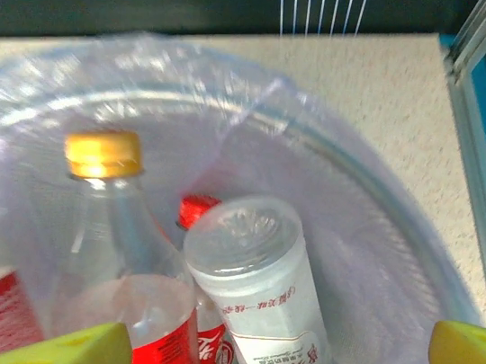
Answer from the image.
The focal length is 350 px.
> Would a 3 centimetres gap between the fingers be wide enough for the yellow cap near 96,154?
Yes
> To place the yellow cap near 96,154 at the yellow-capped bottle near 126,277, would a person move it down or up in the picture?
Down
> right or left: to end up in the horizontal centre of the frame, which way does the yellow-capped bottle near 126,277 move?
Right
